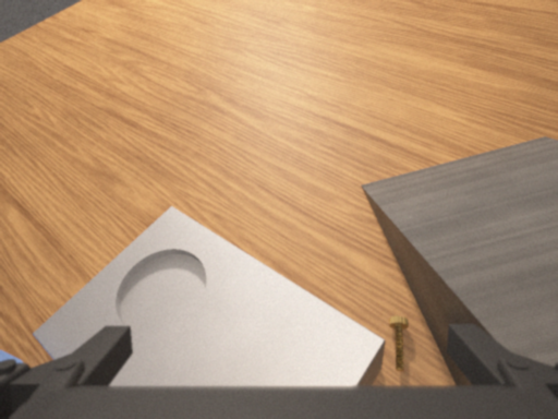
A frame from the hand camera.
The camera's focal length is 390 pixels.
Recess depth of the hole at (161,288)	0.5 centimeters
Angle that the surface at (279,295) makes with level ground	0°
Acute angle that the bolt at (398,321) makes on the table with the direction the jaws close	81°
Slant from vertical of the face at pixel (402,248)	0°
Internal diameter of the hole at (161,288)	4.7 centimeters
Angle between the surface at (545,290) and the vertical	65°
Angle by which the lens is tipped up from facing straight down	40°
